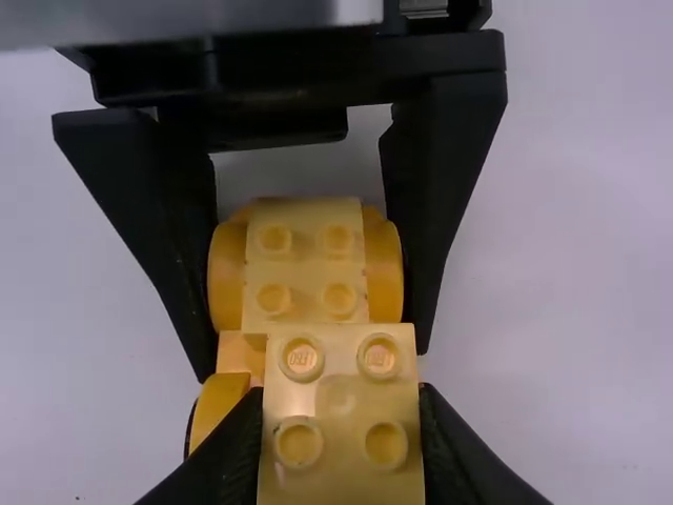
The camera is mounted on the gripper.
Input: What distance separates the spot at pixel (440, 103) from the spot at pixel (318, 316), in cm?
Output: The spot at pixel (440, 103) and the spot at pixel (318, 316) sit about 5.7 cm from each other.
Input: What's the distance between the spot at pixel (181, 368) and the spot at pixel (78, 314), in cm?
Output: The distance from the spot at pixel (181, 368) to the spot at pixel (78, 314) is 4.2 cm.
Input: What's the depth to the spot at pixel (101, 392), in cm?
Output: The distance between the lens and the spot at pixel (101, 392) is 12.9 cm.
